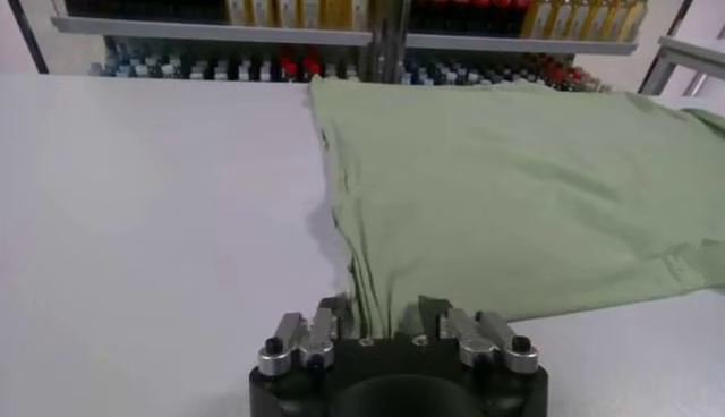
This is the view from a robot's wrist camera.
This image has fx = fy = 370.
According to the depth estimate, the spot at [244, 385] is 19.4 cm from the camera.
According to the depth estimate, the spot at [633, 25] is 130.8 cm from the camera.
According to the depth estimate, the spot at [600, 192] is 37.2 cm from the camera.
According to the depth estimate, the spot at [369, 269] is 26.5 cm from the camera.
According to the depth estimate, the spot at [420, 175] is 37.2 cm from the camera.
